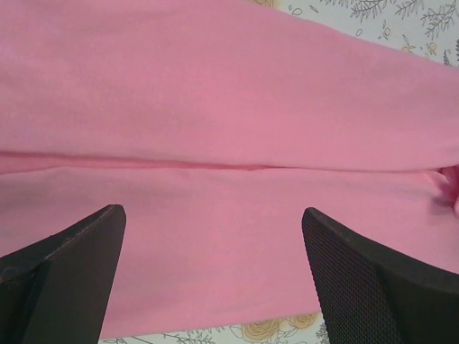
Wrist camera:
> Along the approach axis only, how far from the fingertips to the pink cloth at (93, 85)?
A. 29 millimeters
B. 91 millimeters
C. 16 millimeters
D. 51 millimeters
B
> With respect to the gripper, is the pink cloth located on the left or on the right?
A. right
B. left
B
